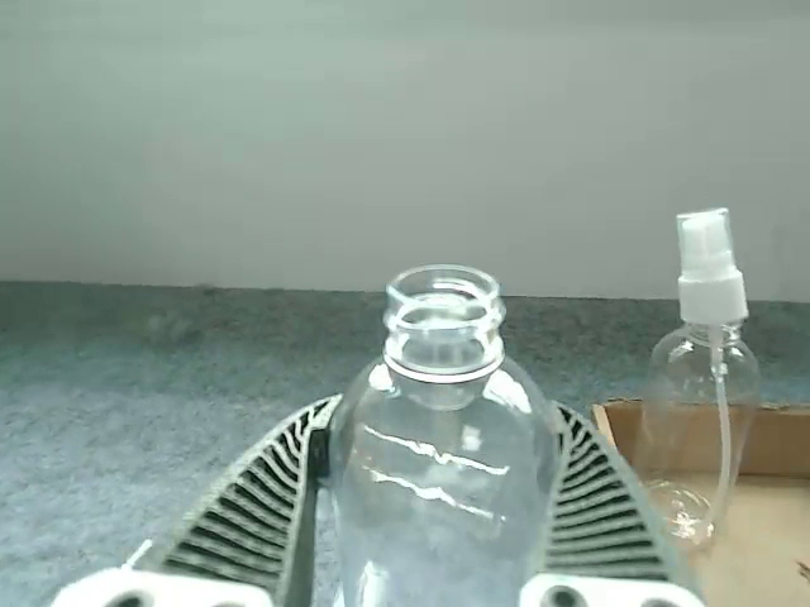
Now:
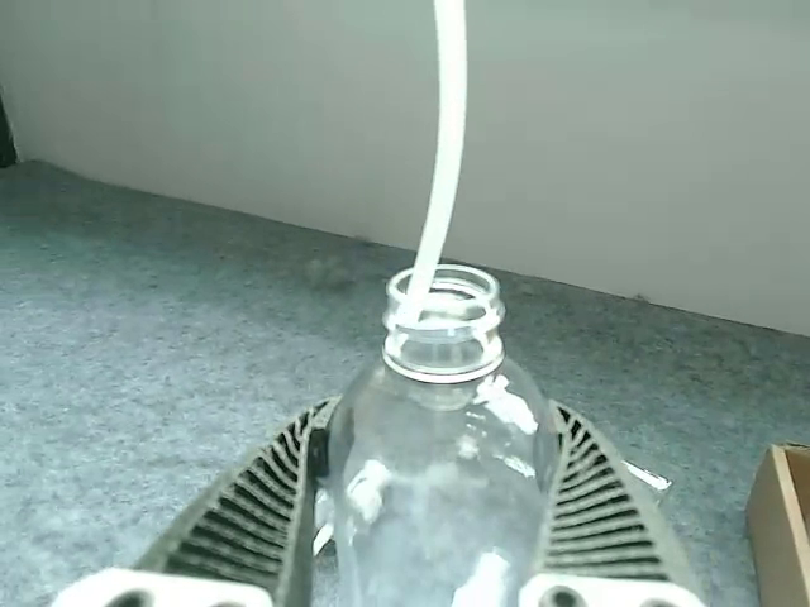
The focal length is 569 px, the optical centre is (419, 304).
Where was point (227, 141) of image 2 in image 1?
[38, 208]
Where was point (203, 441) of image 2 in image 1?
[41, 532]
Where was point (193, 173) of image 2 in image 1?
[7, 249]
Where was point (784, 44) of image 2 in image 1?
[549, 50]
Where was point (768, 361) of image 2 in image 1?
[596, 330]
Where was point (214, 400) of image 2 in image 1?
[51, 485]
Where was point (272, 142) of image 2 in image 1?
[89, 202]
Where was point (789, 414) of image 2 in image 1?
[616, 373]
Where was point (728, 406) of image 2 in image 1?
[565, 377]
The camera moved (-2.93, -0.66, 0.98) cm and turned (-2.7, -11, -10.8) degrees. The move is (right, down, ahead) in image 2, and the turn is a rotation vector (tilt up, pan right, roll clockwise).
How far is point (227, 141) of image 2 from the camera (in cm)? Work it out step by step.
Same point in image 1: (38, 208)
Lens distortion: small
Without the rotation = (38, 208) rotated by (2.7, 11, 10.8) degrees = (200, 137)
Parallax in x = 200 - 227 = -27 px
Pixels from centre = 200 - 419 = -219 px
Depth = (focal length * move right - pixels from centre * move ahead) / parallax = (569 * (-2.93) - (-219) * 0.98) / (-27) = (-1667.17 - (-214.62)) / (-27) = -1452.55 / (-27) = 53.8 cm
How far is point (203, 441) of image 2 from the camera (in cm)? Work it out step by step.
Same point in image 1: (41, 532)
Lens distortion: small
Without the rotation = (41, 532) rotated by (2.7, 11, 10.8) degrees = (157, 424)
Parallax in x = 157 - 203 = -46 px
Pixels from centre = 157 - 419 = -262 px
Depth = (focal length * move right - pixels from centre * move ahead) / parallax = (569 * (-2.93) - (-262) * 0.98) / (-46) = (-1667.17 - (-256.76)) / (-46) = -1410.41 / (-46) = 30.7 cm
